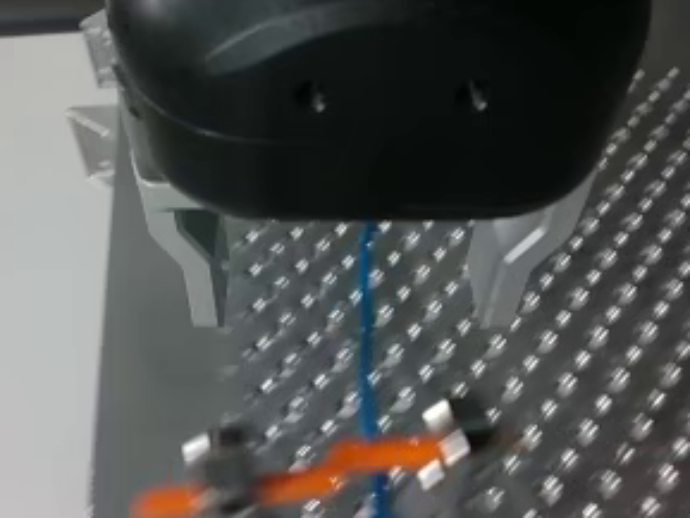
[INFO] distance camera to the point at <20, 13>: 50.7 cm.
[INFO] shallower of the point at <610, 328> and the point at <156, 488>: The point at <156, 488>.
[INFO] the point at <674, 182> camera depth: 35.3 cm.
[INFO] the point at <636, 466> depth: 25.3 cm.
[INFO] the point at <586, 297> observed depth: 30.4 cm.
[INFO] true distance the point at <674, 182> to the point at <156, 488>: 27.0 cm.
